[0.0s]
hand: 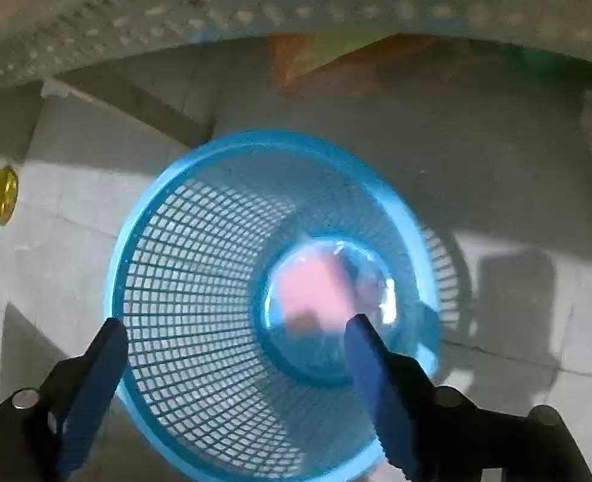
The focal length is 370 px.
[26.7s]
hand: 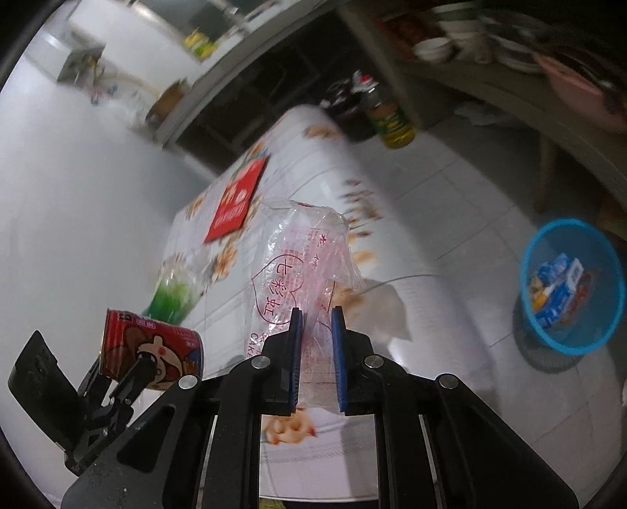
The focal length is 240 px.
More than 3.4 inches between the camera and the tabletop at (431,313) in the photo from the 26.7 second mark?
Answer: Yes.
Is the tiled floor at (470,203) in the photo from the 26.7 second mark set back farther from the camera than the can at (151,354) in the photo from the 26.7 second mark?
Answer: Yes.
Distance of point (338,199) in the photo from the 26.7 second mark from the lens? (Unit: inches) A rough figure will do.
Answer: 11 inches.
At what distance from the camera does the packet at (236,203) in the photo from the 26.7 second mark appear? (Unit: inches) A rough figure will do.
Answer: 18 inches.
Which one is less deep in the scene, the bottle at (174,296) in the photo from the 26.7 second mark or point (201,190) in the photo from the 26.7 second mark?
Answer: The bottle at (174,296) in the photo from the 26.7 second mark.
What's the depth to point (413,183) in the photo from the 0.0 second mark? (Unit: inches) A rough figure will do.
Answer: 17 inches.
